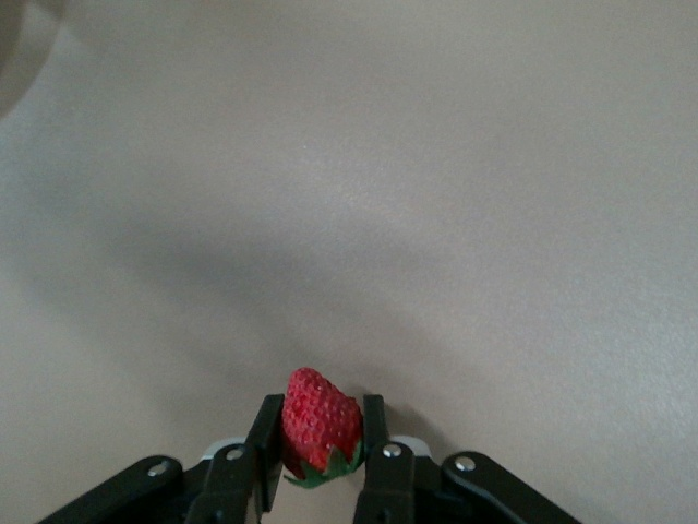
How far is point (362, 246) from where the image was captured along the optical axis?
0.180 meters

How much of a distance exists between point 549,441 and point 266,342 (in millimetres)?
118

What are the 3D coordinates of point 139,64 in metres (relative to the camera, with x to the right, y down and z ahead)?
(-0.114, -0.106, 0.224)

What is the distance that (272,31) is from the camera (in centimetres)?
20.5

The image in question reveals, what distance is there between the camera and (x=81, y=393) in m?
0.206

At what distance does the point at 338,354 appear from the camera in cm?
17.7

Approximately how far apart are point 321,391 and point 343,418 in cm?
1.2

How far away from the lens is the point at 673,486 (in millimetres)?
142

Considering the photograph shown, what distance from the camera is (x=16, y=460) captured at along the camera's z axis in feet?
0.689

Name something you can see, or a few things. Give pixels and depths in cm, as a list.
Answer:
- strawberry [321,429]: 13.2 cm

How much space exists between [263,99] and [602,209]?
0.507 ft

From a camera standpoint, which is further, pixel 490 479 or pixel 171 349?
pixel 171 349

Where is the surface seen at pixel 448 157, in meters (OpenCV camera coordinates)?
(0.040, -0.044, 0.175)

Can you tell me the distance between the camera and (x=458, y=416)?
162mm

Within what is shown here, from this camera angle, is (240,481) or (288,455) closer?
(240,481)

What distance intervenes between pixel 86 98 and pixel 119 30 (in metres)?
0.042

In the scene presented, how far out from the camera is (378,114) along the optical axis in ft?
0.609
